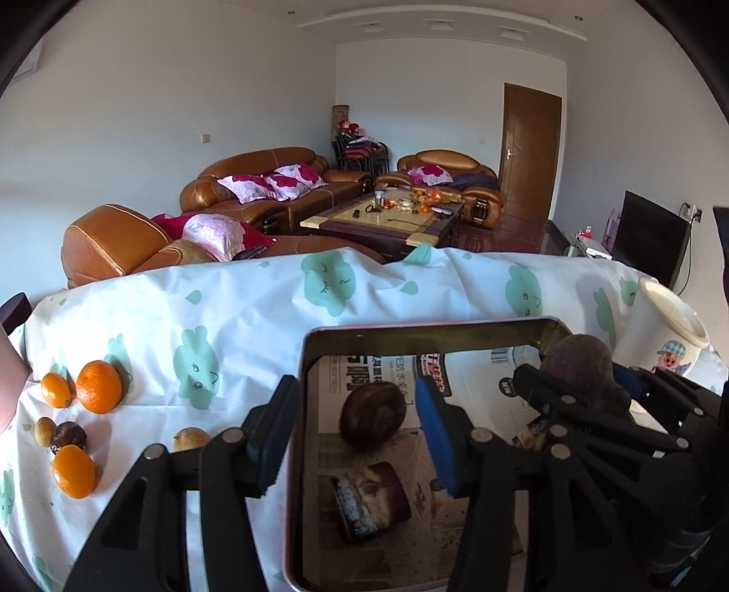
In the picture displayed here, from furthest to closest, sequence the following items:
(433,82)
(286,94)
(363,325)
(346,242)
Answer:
1. (433,82)
2. (286,94)
3. (346,242)
4. (363,325)

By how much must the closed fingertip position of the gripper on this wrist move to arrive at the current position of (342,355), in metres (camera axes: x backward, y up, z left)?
(-0.068, 0.003, 0.009)

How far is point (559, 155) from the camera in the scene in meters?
2.807

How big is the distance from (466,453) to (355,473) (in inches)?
2.46

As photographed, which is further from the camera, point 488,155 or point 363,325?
point 488,155

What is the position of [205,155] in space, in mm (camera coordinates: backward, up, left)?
(-2101, 1518, 1458)

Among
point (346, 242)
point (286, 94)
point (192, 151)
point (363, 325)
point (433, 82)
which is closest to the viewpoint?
point (363, 325)

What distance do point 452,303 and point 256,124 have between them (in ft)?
11.010

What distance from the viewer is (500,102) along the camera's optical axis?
2763mm

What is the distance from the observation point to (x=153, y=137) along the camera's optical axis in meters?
1.530

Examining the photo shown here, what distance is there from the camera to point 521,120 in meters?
2.791

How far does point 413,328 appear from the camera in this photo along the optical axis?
0.600ft

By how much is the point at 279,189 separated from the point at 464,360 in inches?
97.35

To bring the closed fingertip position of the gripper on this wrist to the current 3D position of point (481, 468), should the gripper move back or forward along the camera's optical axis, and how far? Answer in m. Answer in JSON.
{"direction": "back", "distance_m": 0.072}

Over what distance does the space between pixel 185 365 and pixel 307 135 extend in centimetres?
405.4

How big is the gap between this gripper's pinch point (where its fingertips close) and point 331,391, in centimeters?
5.8

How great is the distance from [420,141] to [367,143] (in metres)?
0.821

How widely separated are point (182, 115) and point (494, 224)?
11.410ft

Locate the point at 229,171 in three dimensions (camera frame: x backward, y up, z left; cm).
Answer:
(-216.2, 129.8, 117.7)

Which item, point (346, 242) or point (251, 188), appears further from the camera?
point (251, 188)

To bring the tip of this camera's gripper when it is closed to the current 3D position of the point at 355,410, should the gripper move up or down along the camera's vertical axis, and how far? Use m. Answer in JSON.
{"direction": "down", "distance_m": 0.019}

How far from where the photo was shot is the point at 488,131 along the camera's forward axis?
10.122 ft

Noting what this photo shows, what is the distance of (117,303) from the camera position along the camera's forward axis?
0.622ft

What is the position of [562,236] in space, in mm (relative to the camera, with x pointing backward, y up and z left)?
(-2885, 1013, -2762)

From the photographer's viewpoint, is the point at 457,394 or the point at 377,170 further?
the point at 377,170

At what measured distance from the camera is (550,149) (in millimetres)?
2833

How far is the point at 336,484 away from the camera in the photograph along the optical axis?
10.7 centimetres
